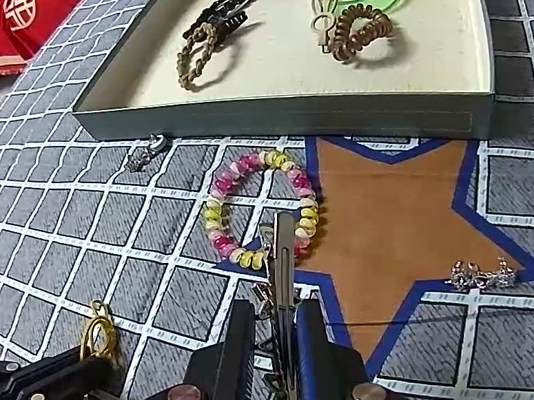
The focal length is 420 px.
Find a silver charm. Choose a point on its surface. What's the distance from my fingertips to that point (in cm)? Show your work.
Where the fingertips would meet: pixel (275, 324), depth: about 12.9 cm
Silver charm: pixel (139, 158), depth: about 29.4 cm
Forward = object depth - fingertip depth = 29.4 - 12.9 = 16.5 cm
Right of the fingertips: about -9.6 cm
Down from the fingertips: about -7.2 cm
Straight-line distance = sqrt(forward^2 + right^2 + down^2) = sqrt(16.5^2 + (-9.6)^2 + (-7.2)^2) = 20.4 cm
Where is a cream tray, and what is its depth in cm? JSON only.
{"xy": [426, 80], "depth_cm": 24.7}
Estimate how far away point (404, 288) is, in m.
0.187
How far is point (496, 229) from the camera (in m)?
0.186
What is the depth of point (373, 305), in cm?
18.8
